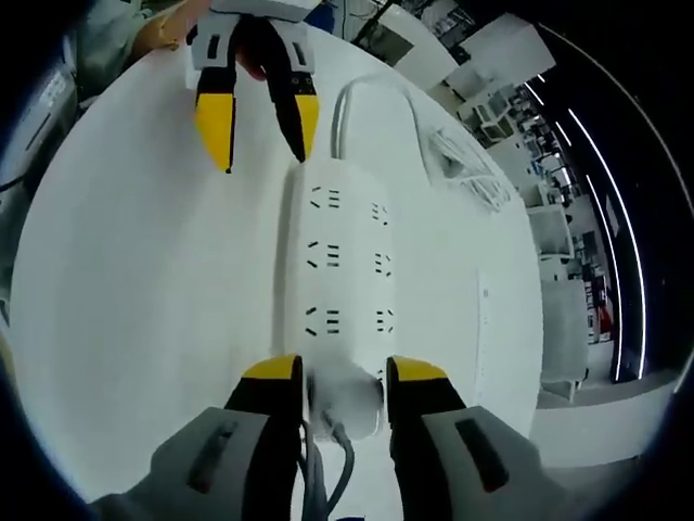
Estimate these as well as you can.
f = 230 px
how far away is the point at column 238, row 225 from the camera in this shot
=> 6.3 inches.
Is the point at column 334, row 296 more in the foreground than the point at column 410, row 181? Reply YES or NO.
=> YES.
Checking: how far is the point at column 193, row 357 from my camera right now?
=> 4.7 inches.
Does the point at column 308, row 193 lie beyond 11 inches of the camera? Reply YES or NO.
=> NO.
Tell me the distance between the point at column 238, row 225 and the point at column 385, row 255.
=> 4.8 inches.
How far from the camera would you say the point at column 225, row 258 is?
=> 5.9 inches.
Could you tell me how far apart the point at column 308, row 193 and the point at column 334, row 296 really are?
=> 3.2 inches.
